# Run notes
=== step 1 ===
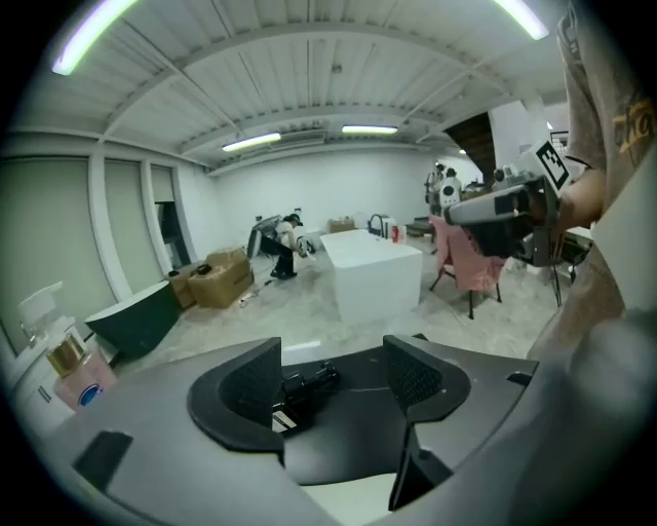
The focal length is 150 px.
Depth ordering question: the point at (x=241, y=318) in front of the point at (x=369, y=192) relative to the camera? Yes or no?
Yes.
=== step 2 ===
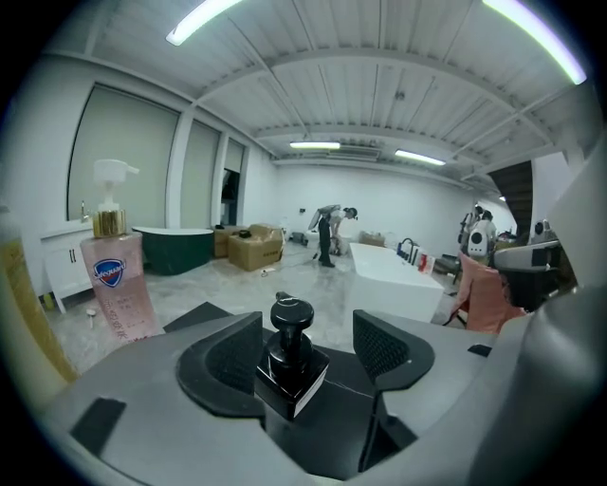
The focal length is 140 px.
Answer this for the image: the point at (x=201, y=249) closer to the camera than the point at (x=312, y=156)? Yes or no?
Yes.
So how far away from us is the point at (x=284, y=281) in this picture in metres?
Its depth is about 1.99 meters.
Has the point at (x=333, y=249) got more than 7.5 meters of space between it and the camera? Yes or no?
No.
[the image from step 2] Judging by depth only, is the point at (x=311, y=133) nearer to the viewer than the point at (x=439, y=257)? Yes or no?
Yes.
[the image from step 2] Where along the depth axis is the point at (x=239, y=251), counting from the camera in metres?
Estimated at 2.13 meters.
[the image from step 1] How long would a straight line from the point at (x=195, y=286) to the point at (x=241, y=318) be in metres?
It comes to 0.90 meters.
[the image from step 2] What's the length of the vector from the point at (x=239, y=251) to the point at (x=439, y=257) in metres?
About 5.34 meters, straight-line.
